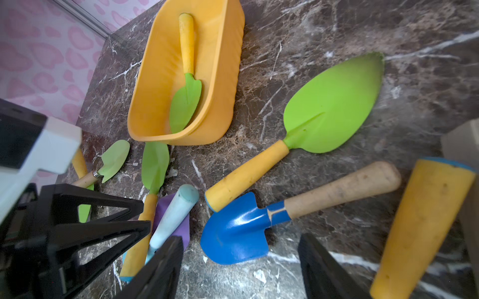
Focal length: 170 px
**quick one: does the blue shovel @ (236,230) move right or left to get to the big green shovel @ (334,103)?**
Right

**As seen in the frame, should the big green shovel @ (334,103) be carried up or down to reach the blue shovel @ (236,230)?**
Down

